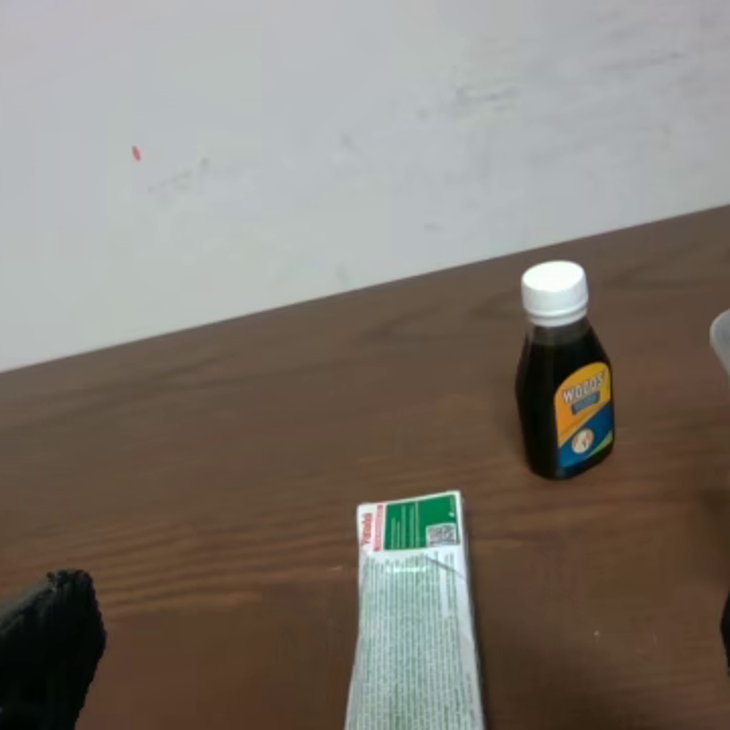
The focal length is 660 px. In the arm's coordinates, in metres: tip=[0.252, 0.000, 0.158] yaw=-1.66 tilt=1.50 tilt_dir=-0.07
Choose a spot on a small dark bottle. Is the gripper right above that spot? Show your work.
Small dark bottle: at (564, 368)
Where the gripper would land: below the image
Gap right in the image ≈ 0.062 m
Gap up in the image ≈ 0.206 m
Image right, in the arm's axes = (cos(yaw), sin(yaw)) = (cos(-1.66), sin(-1.66)) = (-0.089, -0.996)
Image up, in the arm's axes = (-sin(yaw), cos(yaw)) = (0.996, -0.089)
Move = gap right · image right + gap up · image up = 0.062 · (-0.089, -0.996) + 0.206 · (0.996, -0.089) = (0.200, -0.080) m
Goal = tip + move = (0.252, 0.000) + (0.200, -0.080) = (0.452, -0.080) m
Length of the move = √(0.200² + (-0.080)²) = 0.215 m
Lined up (within 0.02 m)? 0.215 ≥ 0.02, so no
